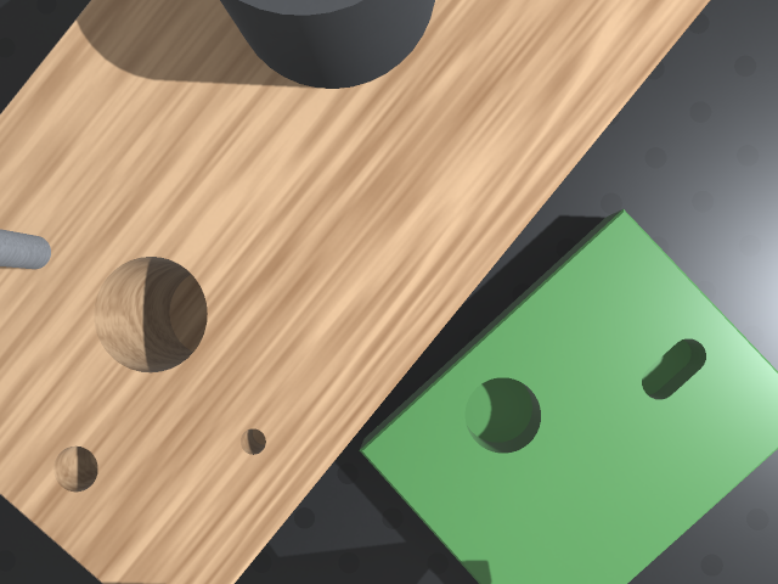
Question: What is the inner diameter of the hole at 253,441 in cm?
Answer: Approx. 0.4 centimeters

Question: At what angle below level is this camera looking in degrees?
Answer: Approx. 87°

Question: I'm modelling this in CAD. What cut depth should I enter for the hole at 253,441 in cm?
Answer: Approx. 0.7 centimeters

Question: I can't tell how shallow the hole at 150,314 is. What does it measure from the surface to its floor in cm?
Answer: Approx. 3.1 centimeters

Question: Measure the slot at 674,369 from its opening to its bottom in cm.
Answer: Approx. 0.7 centimeters

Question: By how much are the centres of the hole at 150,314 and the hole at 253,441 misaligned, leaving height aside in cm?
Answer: Approx. 2.6 centimeters

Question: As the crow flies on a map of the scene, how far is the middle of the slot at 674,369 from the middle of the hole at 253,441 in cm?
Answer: Approx. 8.0 centimeters

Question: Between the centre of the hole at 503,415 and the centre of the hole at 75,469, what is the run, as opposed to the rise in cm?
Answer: Approx. 7.3 centimeters

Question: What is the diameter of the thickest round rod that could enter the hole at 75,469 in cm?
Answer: Approx. 0.7 centimeters

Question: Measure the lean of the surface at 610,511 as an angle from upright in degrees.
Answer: Approx. 90°

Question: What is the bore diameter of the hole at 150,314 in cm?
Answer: Approx. 1.9 centimeters

